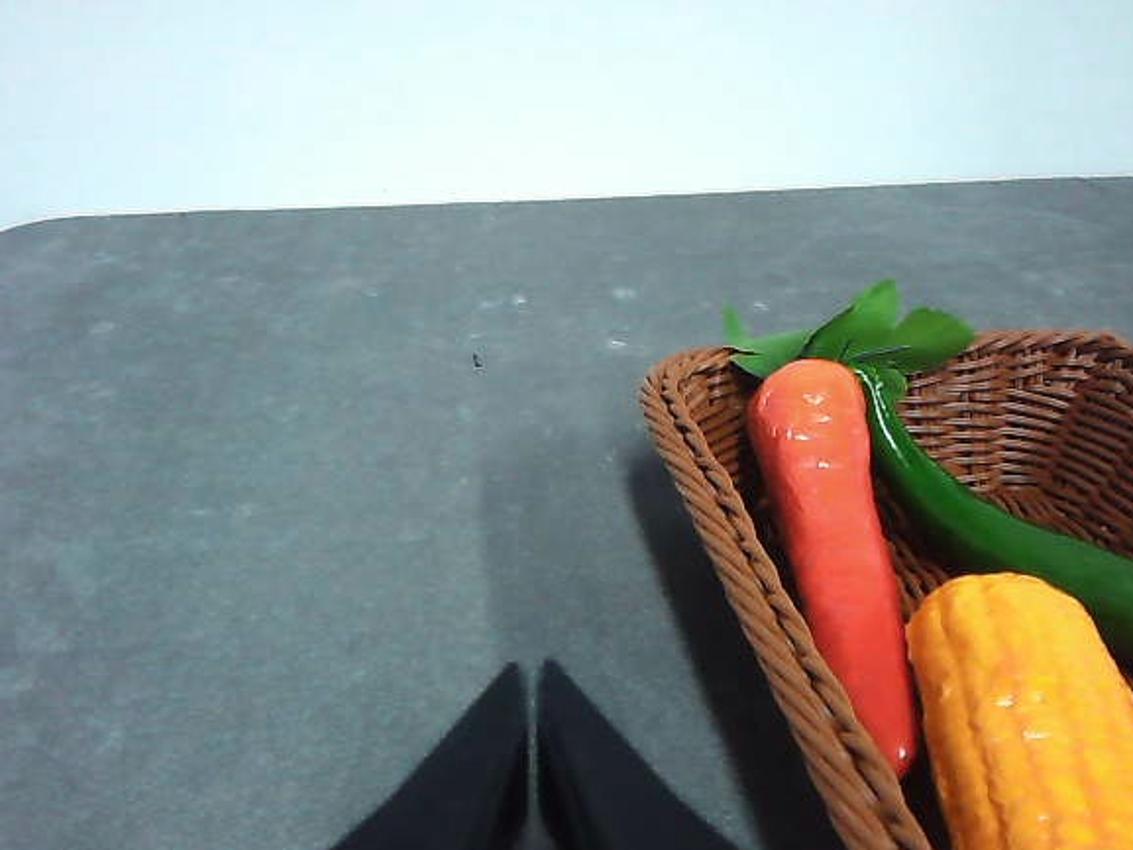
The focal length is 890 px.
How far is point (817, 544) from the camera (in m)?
0.271
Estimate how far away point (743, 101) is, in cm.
69.6
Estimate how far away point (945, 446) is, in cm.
35.2
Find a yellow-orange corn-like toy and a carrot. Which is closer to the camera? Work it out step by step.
Yellow-orange corn-like toy: at (1035, 735), depth ~ 19.1 cm
Carrot: at (808, 411), depth ~ 29.5 cm
Comparison: 19.1 < 29.5
Closer: yellow-orange corn-like toy
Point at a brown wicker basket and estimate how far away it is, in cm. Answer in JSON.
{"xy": [1035, 417], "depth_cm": 35.0}
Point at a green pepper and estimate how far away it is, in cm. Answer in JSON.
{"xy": [978, 538], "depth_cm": 29.1}
